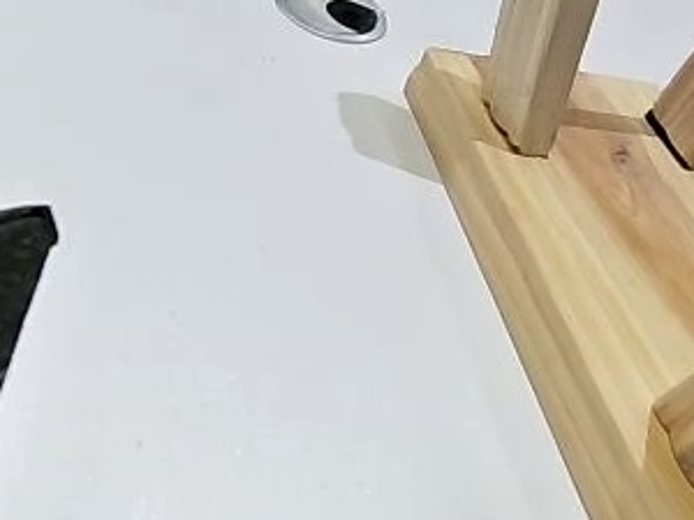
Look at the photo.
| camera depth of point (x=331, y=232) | 24 cm. |
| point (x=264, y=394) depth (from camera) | 19 cm. |
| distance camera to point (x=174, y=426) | 18 cm. |
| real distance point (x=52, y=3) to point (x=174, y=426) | 19 cm. |
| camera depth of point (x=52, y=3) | 29 cm. |
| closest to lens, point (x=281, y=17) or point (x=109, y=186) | Point (x=109, y=186). |
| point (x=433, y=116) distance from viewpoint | 29 cm. |
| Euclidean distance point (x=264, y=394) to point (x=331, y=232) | 7 cm. |
